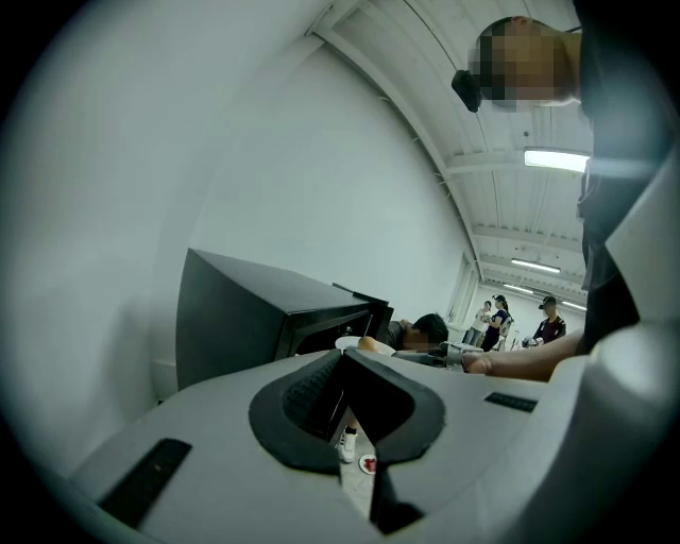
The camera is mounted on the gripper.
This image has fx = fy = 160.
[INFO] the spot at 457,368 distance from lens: 0.215 m
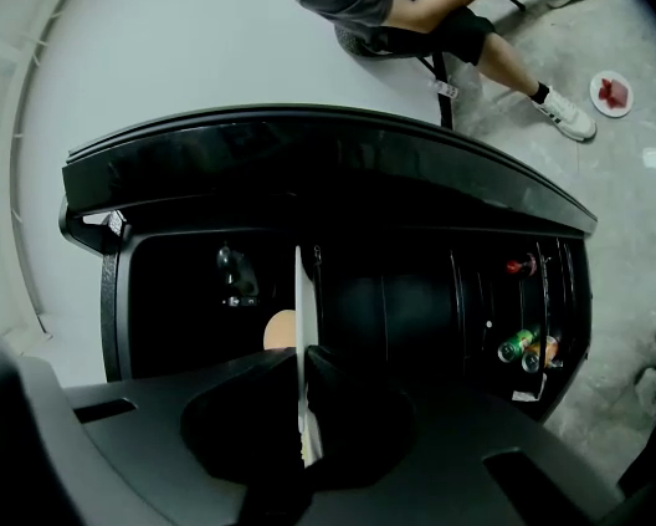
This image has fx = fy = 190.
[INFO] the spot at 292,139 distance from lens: 0.084 m
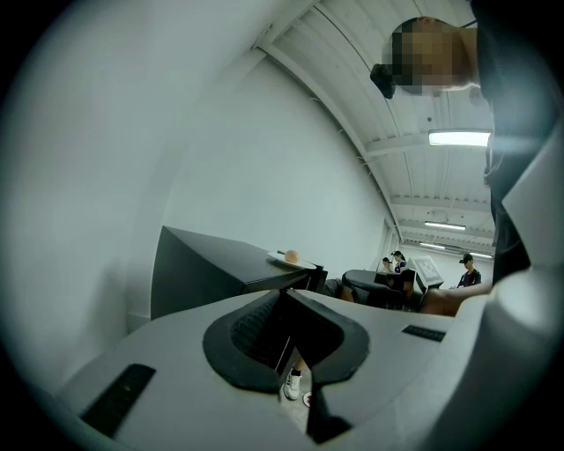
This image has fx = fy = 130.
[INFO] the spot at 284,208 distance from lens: 1.101 m
